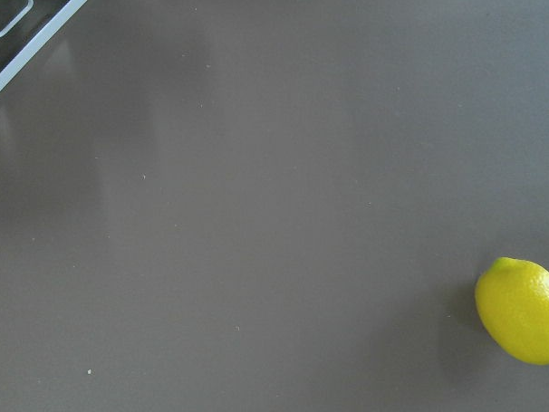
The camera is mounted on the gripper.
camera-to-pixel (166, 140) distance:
35.6 cm.
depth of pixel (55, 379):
33.4 cm.
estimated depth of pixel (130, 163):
35.2 cm.
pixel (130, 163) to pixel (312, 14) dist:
20.8 cm.
